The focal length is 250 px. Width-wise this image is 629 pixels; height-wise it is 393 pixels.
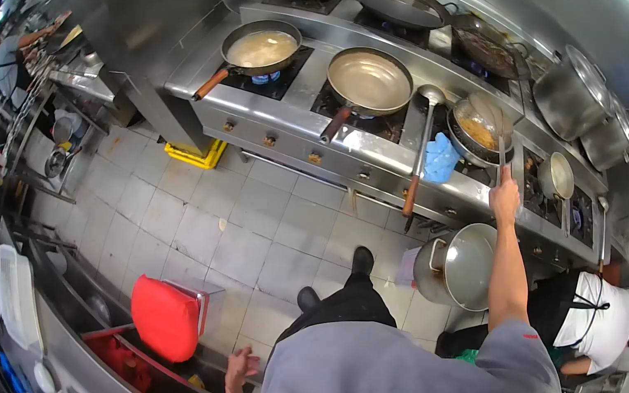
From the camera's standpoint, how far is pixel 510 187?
0.468m

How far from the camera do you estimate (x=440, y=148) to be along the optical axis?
71.0 cm

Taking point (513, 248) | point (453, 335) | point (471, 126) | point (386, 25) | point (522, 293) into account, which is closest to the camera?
point (522, 293)

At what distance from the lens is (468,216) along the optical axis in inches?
33.97

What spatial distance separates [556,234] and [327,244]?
1189mm

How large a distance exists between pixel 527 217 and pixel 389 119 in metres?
0.663

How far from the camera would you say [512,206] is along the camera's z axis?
44.9 centimetres

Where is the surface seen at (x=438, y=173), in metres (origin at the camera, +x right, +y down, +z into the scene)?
(0.382, -0.072, 0.718)

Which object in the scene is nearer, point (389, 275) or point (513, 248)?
point (513, 248)

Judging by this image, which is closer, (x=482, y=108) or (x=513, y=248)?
(x=513, y=248)

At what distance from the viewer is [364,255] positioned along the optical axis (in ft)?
4.544

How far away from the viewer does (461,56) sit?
2.336 feet

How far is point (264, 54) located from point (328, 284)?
1145mm

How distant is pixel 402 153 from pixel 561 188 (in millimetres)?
795

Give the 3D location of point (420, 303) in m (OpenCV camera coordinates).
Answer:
(0.616, 0.638, 1.313)

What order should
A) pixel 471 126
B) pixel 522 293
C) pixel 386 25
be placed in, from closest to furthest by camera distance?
1. pixel 522 293
2. pixel 471 126
3. pixel 386 25

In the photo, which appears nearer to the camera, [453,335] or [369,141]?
[369,141]

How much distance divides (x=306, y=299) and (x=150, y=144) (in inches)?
57.85

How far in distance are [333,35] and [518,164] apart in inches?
35.07

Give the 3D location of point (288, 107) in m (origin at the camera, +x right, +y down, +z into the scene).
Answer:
(-0.086, -0.287, 0.779)

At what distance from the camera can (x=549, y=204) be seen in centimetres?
73.9

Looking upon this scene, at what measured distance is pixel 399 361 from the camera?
0.268m

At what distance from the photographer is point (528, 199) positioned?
0.744 meters
